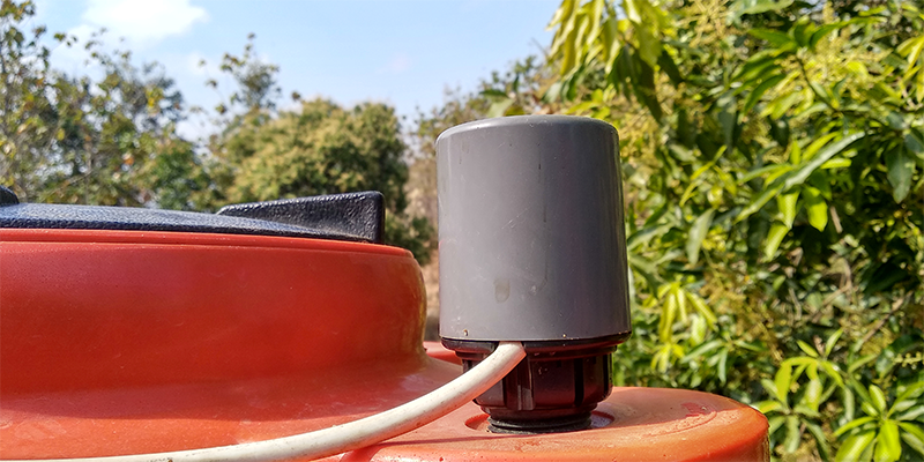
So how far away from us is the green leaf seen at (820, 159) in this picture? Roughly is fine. 1.8 m.
